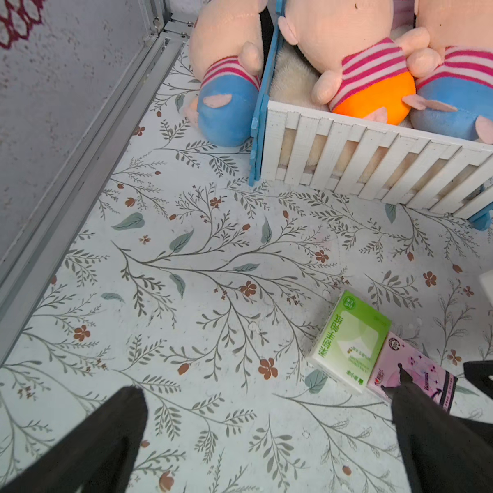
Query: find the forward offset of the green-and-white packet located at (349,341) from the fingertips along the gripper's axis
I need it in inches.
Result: 4.7 inches
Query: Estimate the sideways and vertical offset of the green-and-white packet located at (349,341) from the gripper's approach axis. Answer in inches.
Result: 2.5 inches right, 3.7 inches down
